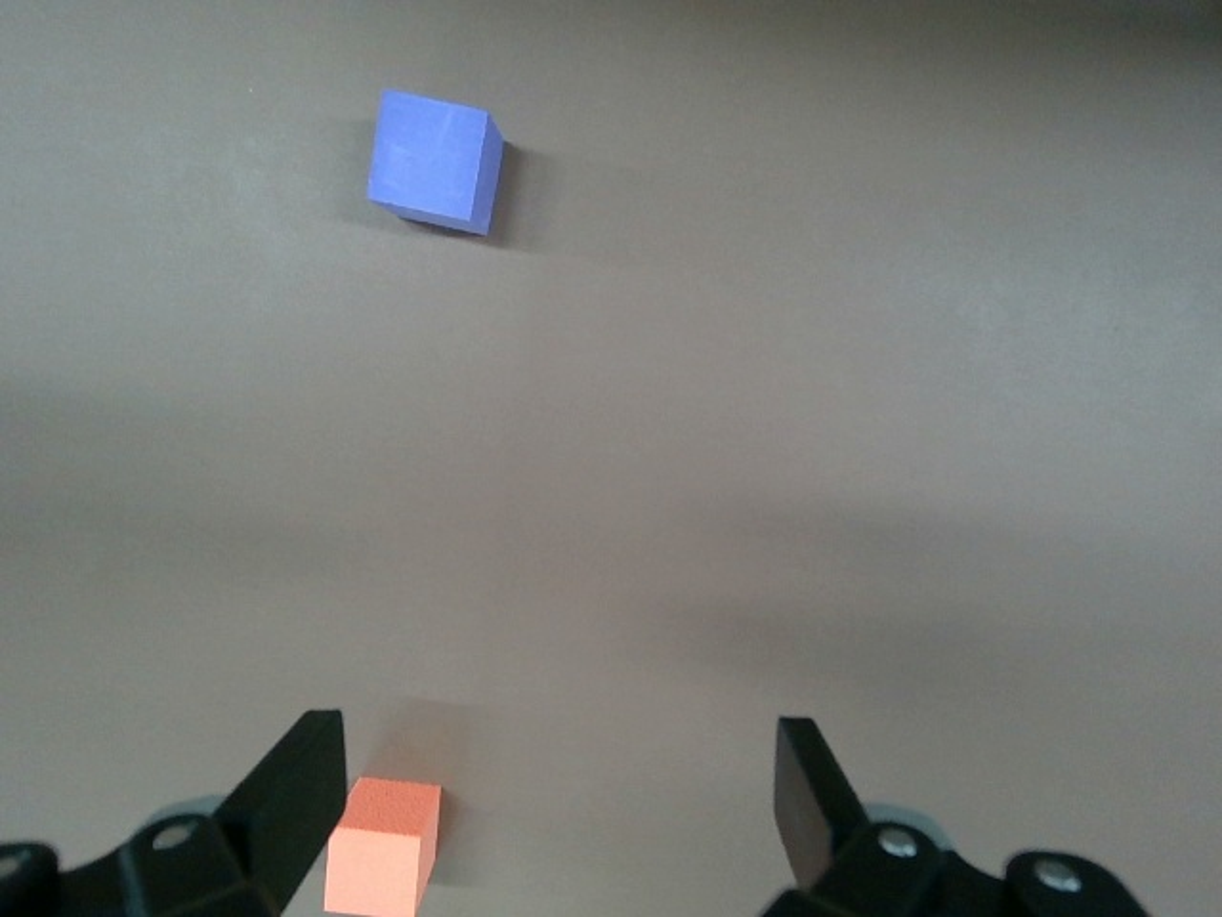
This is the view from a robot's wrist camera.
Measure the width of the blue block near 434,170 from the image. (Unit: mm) 70 millimeters.
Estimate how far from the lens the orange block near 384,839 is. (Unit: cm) 47.9 centimeters.
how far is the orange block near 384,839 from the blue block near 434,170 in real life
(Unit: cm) 41.7 centimeters.
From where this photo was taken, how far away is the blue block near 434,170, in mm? 406 millimeters.
